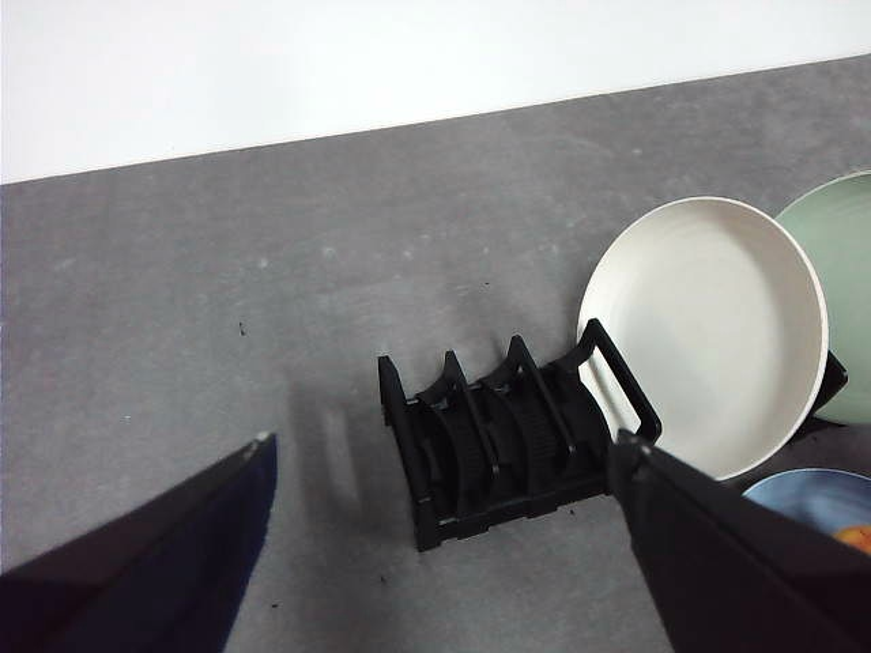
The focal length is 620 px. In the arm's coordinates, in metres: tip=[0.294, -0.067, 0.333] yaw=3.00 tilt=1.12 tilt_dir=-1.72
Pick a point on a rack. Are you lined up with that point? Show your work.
Rack: pixel (504, 437)
Spot straight below the gripper: below the picture
Offset right in the picture ≈ 0.050 m
Offset up in the picture ≈ 0.200 m
Picture right, in the arm's axes = (cos(yaw), sin(yaw)) = (cos(3.00), sin(3.00)) = (-0.990, 0.141)
Picture up, in the arm's axes = (-sin(yaw), cos(yaw)) = (-0.141, -0.990)
Move = offset right × picture right + offset up × picture up = 0.050 × (-0.990, 0.141) + 0.200 × (-0.141, -0.990) = (-0.078, -0.191) m
New position = tip + move = (0.294, -0.067) + (-0.078, -0.191) = (0.216, -0.258) m
Length of the move = √((-0.078)² + (-0.191)²) = 0.206 m
Lined up (within 0.02 m)? 0.206 ≥ 0.02, so no
